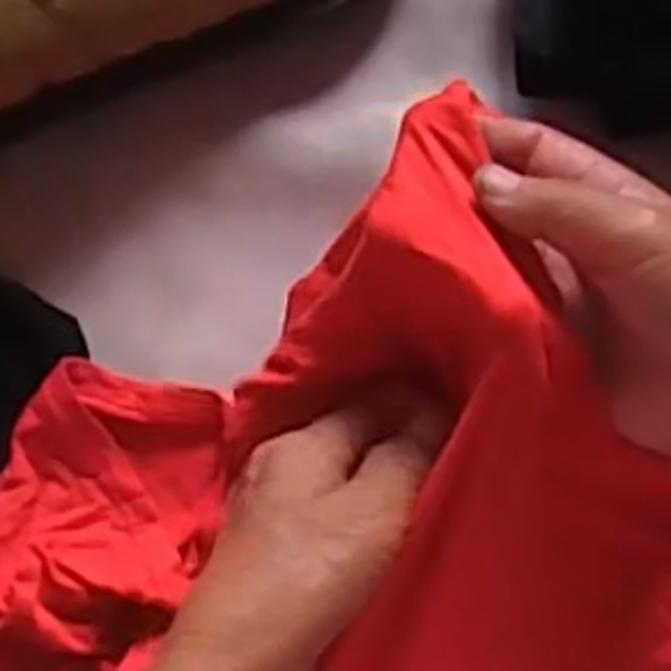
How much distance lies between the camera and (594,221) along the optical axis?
371mm

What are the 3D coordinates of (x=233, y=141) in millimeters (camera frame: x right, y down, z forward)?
(-37, -70, 484)

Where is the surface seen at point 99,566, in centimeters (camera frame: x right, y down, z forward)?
(-7.9, 7.8, 43.6)

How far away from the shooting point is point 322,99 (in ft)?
1.612

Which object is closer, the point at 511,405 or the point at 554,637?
the point at 511,405

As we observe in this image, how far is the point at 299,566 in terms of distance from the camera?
1.211ft

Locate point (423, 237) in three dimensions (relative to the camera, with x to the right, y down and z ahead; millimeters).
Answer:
(26, -28, 384)

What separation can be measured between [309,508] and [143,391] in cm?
10.1

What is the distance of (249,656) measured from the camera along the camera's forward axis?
35.8 centimetres

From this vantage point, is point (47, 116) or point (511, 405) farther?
point (47, 116)

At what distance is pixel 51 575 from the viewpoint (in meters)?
0.433

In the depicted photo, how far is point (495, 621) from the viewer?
418 millimetres

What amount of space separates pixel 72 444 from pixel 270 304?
8.7cm

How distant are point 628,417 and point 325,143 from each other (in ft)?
0.533

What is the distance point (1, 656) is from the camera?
0.433 metres

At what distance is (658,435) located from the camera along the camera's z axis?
0.387 meters

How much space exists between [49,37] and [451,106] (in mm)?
129

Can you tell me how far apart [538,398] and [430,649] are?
0.298ft

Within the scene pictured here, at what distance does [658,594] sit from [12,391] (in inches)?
9.31

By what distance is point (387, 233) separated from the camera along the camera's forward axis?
1.273ft
